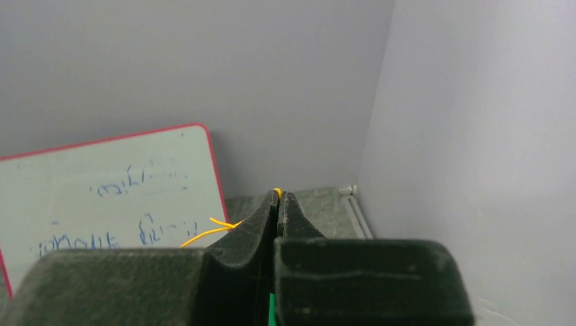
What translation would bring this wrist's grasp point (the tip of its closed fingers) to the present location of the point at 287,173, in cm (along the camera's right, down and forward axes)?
(-1.0, 1.4, 65.4)

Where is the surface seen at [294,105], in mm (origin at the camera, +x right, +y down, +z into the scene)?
(3, -128, 676)

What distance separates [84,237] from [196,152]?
271mm

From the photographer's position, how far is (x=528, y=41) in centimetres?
31.8

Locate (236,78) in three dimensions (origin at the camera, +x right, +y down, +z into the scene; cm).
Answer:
(-11.9, -17.3, 61.1)

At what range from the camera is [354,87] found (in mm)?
672

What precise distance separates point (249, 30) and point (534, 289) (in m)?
0.580

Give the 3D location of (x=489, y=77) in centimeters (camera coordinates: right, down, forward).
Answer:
(24.9, -10.7, 37.1)

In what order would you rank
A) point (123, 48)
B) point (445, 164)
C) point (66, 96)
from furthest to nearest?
1. point (66, 96)
2. point (123, 48)
3. point (445, 164)

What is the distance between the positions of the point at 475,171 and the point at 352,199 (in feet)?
1.481

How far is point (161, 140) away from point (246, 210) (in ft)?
0.946

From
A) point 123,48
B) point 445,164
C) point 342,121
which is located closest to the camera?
point 445,164

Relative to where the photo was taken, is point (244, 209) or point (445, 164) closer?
point (445, 164)

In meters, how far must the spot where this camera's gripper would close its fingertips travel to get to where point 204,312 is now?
0.115

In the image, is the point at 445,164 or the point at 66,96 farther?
the point at 66,96

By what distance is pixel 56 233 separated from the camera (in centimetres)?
56.3

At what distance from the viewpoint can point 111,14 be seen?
0.499m

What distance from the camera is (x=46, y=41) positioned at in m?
0.507

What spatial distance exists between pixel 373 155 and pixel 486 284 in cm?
38.4

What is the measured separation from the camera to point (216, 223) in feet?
2.040

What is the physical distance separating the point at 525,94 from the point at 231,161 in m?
0.594

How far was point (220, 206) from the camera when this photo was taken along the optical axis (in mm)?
631

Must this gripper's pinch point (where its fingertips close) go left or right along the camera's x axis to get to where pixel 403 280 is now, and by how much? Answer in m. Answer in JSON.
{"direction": "right", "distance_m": 0.017}

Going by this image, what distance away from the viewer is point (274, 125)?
2.290ft

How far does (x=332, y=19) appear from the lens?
22.34 inches

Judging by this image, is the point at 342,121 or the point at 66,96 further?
the point at 342,121

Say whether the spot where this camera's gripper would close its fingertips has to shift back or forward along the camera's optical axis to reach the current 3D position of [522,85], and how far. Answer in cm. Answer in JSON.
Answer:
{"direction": "forward", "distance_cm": 18.1}
